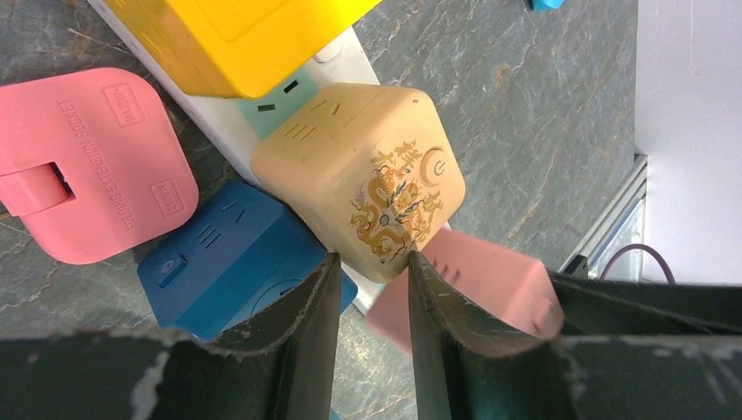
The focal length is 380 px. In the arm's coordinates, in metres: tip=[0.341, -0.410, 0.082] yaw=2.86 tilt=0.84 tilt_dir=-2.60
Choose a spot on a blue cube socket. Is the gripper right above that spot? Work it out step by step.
Blue cube socket: at (243, 253)
Where the gripper would land: (372, 258)
Offset right in the picture: about -0.044 m
Offset up in the picture: about 0.009 m
Picture right, in the arm's axes = (cos(yaw), sin(yaw)) = (cos(2.86), sin(2.86)) = (-0.961, 0.278)
Picture up, in the arm's axes = (-sin(yaw), cos(yaw)) = (-0.278, -0.961)
Move = offset right * picture right + offset up * picture up = -0.044 * (-0.961, 0.278) + 0.009 * (-0.278, -0.961) = (0.040, -0.021) m
Target = tip + move = (0.341, -0.410) + (0.040, -0.021) = (0.381, -0.431) m
Length of the move = sqrt(0.040^2 + (-0.021)^2) = 0.045 m
Lined up (within 0.02 m)? 0.045 >= 0.02, so no
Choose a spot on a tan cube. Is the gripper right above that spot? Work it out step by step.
Tan cube: at (356, 164)
Where the gripper would land: (372, 258)
Offset right in the picture: about -0.016 m
Offset up in the picture: about 0.041 m
Picture right, in the arm's axes = (cos(yaw), sin(yaw)) = (cos(2.86), sin(2.86)) = (-0.961, 0.278)
Picture up, in the arm's axes = (-sin(yaw), cos(yaw)) = (-0.278, -0.961)
Move = offset right * picture right + offset up * picture up = -0.016 * (-0.961, 0.278) + 0.041 * (-0.278, -0.961) = (0.004, -0.044) m
Target = tip + move = (0.341, -0.410) + (0.004, -0.044) = (0.345, -0.454) m
Length of the move = sqrt(0.004^2 + (-0.044)^2) = 0.044 m
Lined up (within 0.02 m)? 0.044 >= 0.02, so no
